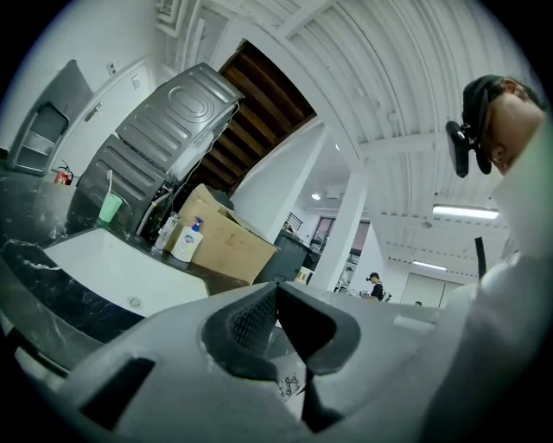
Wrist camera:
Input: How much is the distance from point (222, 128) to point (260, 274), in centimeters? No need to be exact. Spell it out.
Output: One hundred forty-eight centimetres.
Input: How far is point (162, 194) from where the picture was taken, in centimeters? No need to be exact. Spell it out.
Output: Sixty-seven centimetres.
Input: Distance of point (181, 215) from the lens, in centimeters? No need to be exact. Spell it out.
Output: Fifty-two centimetres.
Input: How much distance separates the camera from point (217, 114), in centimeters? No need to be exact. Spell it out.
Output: Seventy-two centimetres.
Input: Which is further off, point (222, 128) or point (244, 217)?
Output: Point (244, 217).
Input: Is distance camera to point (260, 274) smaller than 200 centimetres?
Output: Yes.
